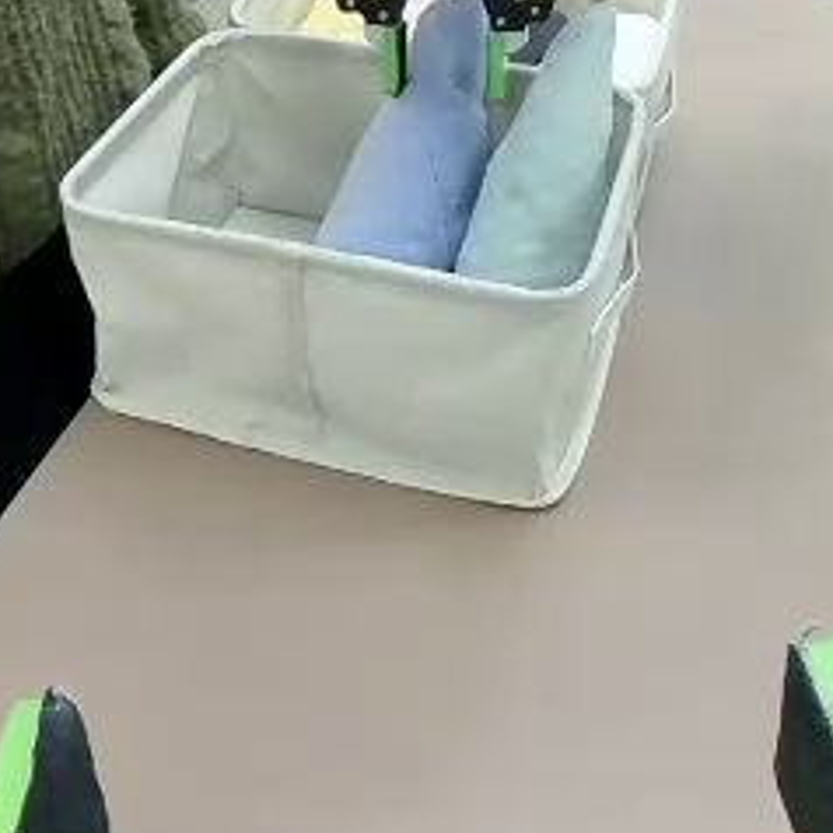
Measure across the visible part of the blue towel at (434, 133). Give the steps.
Actual span ≈ 6.8 cm
Endpoints: (374, 112), (489, 153)
Span in pixels = √((489 - 374)² + (153 - 112)²) = 122 px
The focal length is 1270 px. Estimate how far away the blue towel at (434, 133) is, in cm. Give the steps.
Depth = focal length × actual span / span in pixels = 1270 × 6.8 / 122 = 70.8 cm
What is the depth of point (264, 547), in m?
0.642
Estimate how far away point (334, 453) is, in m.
0.678
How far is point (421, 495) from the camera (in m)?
0.667
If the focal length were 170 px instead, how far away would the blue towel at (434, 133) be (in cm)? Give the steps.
Depth = focal length × actual span / span in pixels = 170 × 6.8 / 122 = 9.5 cm
